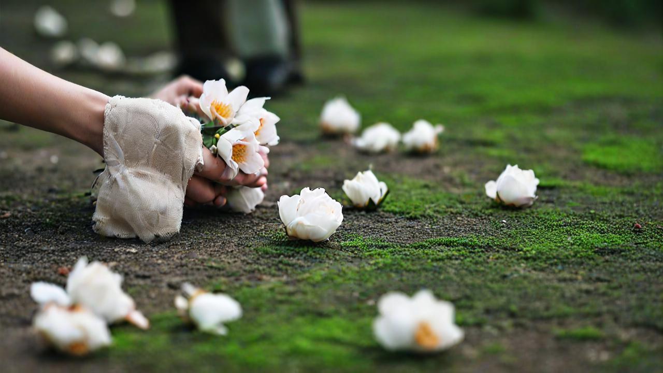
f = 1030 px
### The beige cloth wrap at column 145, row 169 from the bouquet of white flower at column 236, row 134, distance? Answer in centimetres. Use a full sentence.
The estimated distance from the bouquet of white flower at column 236, row 134 to the beige cloth wrap at column 145, row 169 is 9cm.

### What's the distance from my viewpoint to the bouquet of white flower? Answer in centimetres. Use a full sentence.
Relative to the camera, the bouquet of white flower sits at a depth of 93cm.

